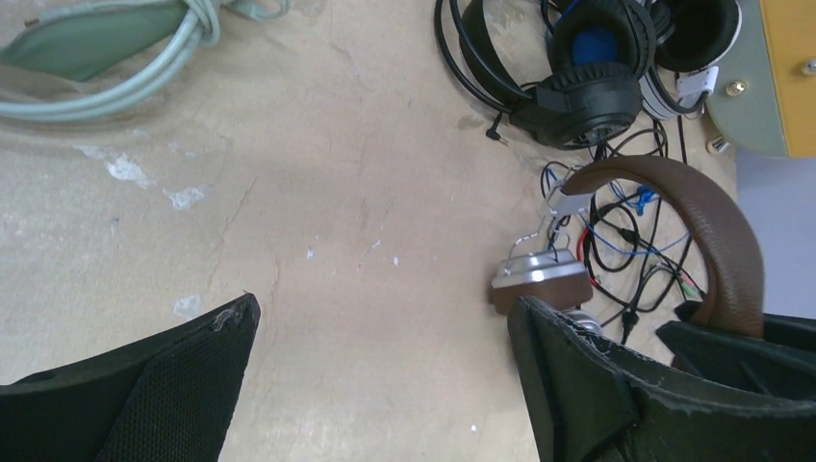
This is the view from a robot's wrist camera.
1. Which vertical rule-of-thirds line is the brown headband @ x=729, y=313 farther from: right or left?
Left.
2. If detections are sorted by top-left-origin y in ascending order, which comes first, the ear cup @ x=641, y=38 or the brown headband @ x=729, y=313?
The ear cup.
